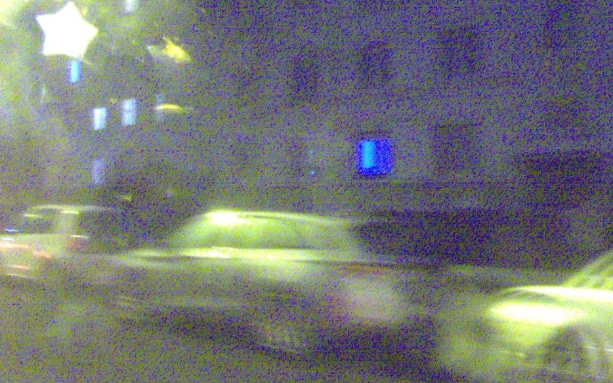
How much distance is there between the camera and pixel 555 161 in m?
18.2

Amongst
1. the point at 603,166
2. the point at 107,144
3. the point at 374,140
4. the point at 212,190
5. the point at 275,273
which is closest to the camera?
the point at 275,273

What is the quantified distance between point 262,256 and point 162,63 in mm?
28584

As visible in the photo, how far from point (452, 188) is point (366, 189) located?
11.8ft

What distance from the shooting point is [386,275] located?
19.6 ft

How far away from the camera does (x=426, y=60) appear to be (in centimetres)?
2153

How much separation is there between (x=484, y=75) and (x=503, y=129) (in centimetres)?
182

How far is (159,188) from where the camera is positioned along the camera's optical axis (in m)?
23.8

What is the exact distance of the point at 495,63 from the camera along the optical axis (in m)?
19.6

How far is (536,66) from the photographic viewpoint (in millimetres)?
18864

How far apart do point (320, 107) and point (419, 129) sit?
16.0 feet

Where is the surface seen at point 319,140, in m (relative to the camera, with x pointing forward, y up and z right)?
(25.04, 1.89, 0.52)

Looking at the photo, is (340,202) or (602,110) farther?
(340,202)

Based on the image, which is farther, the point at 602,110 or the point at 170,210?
the point at 170,210

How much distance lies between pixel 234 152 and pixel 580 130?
14.3 m

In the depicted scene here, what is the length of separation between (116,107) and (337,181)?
1707cm

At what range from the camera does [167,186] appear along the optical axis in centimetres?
2404

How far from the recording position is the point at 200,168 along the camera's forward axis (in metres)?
31.1

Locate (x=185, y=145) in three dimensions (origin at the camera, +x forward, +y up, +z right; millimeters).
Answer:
(31651, 2100, -5694)

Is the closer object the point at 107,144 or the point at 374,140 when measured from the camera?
the point at 374,140

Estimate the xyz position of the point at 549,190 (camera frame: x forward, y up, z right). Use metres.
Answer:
(18.81, 0.02, 7.18)

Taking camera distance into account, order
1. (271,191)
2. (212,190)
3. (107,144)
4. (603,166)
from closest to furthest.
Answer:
1. (603,166)
2. (271,191)
3. (212,190)
4. (107,144)

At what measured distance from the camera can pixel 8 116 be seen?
2355 centimetres
